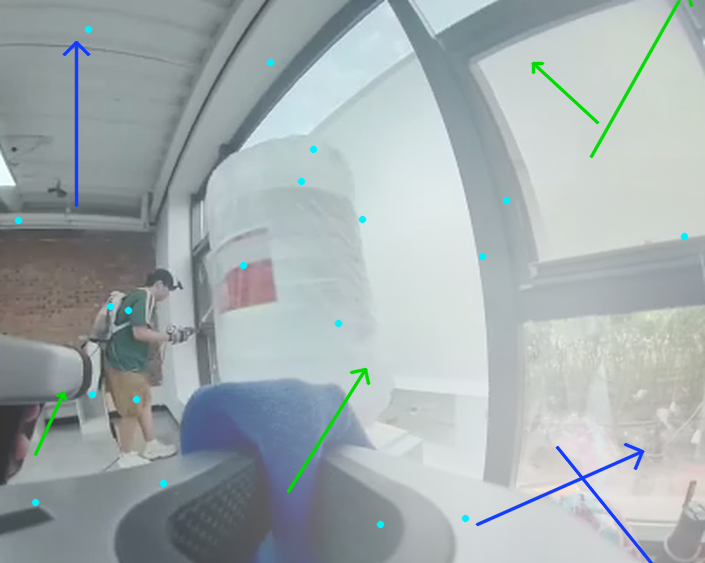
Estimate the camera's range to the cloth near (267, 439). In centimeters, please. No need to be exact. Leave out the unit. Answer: 8
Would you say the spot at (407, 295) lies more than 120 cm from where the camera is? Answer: Nope.
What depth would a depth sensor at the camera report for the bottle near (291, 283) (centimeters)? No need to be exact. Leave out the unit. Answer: 31
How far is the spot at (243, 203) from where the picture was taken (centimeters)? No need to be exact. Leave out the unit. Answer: 33
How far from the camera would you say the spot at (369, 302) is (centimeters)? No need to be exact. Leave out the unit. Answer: 38
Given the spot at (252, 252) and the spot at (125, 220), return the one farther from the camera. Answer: spot at (125, 220)
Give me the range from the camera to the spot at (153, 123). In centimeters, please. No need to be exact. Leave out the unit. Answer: 173
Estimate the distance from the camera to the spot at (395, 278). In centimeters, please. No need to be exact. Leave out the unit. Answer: 99
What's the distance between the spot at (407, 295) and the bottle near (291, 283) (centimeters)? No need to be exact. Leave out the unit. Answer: 70
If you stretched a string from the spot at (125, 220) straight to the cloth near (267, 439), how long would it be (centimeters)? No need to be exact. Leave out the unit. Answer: 385
